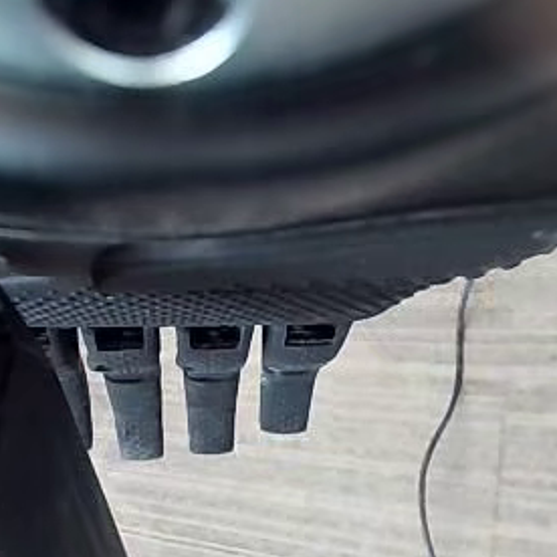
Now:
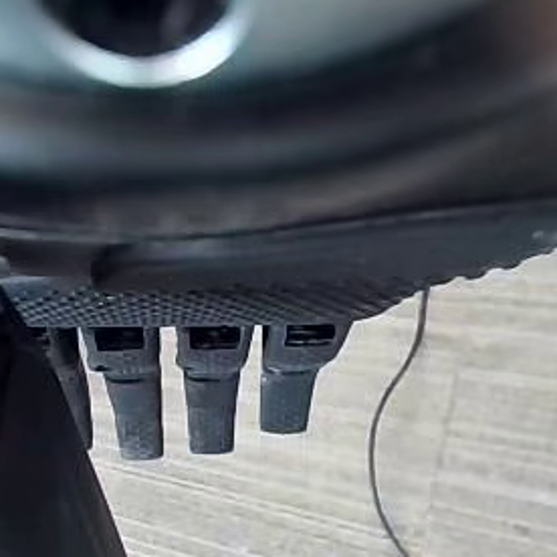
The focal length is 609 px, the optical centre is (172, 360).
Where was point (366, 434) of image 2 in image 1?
[414, 488]
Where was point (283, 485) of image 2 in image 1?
[333, 546]
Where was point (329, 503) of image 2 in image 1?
out of view
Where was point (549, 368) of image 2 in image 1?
out of view
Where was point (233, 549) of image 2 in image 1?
out of view
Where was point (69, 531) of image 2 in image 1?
on the gripper
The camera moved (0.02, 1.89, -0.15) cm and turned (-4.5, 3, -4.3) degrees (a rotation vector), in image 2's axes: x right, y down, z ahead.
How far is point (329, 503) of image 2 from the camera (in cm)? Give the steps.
Match in image 1: out of view, so can't triangulate
Estimated depth ≈ 64.9 cm
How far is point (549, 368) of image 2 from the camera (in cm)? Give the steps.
Match in image 1: out of view, so can't triangulate
Estimated depth ≈ 59.9 cm
